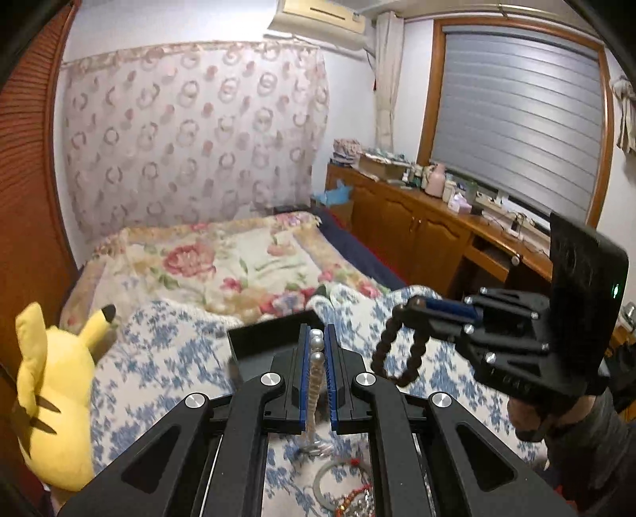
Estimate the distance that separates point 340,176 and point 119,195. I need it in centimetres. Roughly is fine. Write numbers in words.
one hundred ninety-four centimetres

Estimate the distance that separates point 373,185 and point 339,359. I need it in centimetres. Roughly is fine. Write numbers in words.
one hundred eighty-seven centimetres

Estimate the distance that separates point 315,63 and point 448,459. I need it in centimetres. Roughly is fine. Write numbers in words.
two hundred forty-two centimetres

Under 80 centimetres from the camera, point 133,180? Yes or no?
no

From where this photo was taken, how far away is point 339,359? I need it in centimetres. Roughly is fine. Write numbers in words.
nine centimetres

